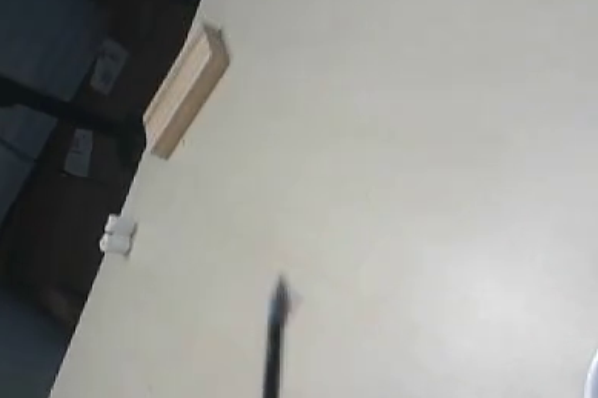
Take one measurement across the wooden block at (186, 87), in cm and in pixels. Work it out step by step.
Actual size ≈ 12.1 cm
Opposite edges: (151, 151), (219, 31)
Size in pixels = sqrt((219 - 151)^2 + (151 - 31)^2) = 138 px
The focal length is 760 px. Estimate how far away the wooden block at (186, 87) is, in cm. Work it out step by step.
Distance = focal length * actual size / size in pixels = 760 * 12.1 / 138 = 66.6 cm
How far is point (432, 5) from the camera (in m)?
0.426
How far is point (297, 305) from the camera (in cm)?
46.6
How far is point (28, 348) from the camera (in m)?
1.529
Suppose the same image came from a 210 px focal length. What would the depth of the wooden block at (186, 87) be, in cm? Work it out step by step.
Distance = focal length * actual size / size in pixels = 210 * 12.1 / 138 = 18.4 cm
